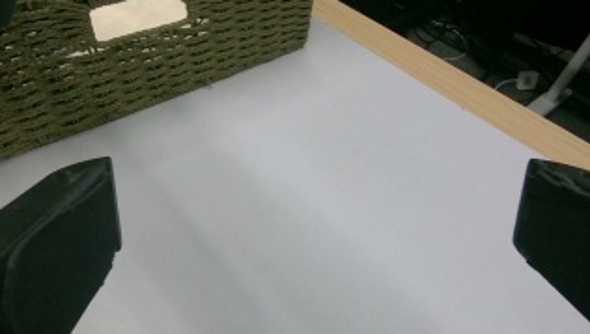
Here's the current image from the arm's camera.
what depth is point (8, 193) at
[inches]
11 in
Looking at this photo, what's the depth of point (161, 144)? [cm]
34 cm
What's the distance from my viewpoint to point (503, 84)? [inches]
64 in
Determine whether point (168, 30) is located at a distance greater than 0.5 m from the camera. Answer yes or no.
no
